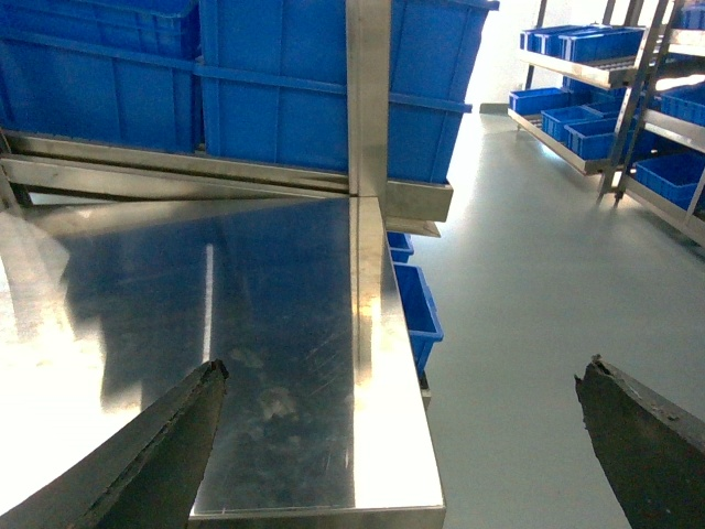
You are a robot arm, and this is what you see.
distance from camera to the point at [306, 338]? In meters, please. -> Roughly 0.440 m from the viewpoint.
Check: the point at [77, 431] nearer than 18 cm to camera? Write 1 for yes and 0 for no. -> 0
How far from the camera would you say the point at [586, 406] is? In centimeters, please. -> The point at [586, 406] sits about 9.6 cm away.
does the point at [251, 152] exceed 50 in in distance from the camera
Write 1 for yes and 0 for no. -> 0
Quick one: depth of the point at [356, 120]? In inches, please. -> About 27.5 in.
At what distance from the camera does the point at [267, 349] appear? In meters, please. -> 0.425 m or so.
